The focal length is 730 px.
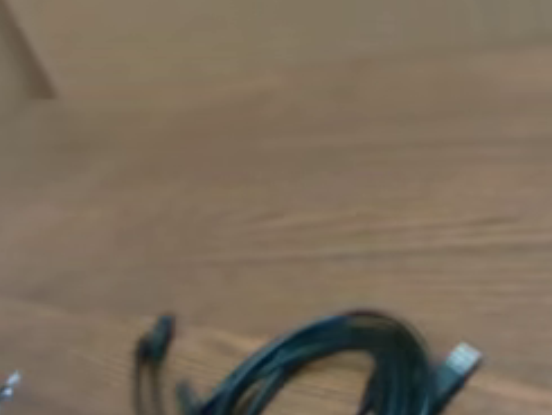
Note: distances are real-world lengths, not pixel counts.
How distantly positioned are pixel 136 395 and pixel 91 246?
0.716 feet

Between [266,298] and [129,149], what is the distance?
0.38 m

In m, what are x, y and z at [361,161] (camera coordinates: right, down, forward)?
(0.069, -0.037, 0.579)

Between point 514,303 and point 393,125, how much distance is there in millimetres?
260

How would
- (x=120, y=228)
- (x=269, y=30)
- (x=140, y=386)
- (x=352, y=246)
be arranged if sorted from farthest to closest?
(x=269, y=30) > (x=120, y=228) > (x=352, y=246) > (x=140, y=386)

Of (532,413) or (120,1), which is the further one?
(120,1)

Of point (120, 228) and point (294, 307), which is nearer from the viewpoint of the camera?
point (294, 307)

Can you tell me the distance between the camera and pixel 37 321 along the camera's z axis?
56.9cm

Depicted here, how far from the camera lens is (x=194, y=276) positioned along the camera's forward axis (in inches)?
21.08

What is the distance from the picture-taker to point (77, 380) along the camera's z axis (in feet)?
1.60

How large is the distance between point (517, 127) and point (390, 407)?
27.3 cm

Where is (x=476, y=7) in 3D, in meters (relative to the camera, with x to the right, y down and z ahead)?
(0.186, -0.184, 0.649)

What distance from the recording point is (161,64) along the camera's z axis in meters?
0.94

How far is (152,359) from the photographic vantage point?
47.2 centimetres

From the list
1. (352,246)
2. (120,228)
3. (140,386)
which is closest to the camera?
(140,386)

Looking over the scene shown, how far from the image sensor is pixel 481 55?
2.147 feet

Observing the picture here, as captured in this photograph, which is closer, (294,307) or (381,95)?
(294,307)

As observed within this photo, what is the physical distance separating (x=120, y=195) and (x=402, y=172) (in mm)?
294

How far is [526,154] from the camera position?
1.612 ft

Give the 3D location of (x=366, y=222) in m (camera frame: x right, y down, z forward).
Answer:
(0.063, 0.009, 0.504)

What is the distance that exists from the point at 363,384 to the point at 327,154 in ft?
0.87

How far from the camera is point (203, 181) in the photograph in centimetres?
66.1

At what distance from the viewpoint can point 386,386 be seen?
34.8 cm
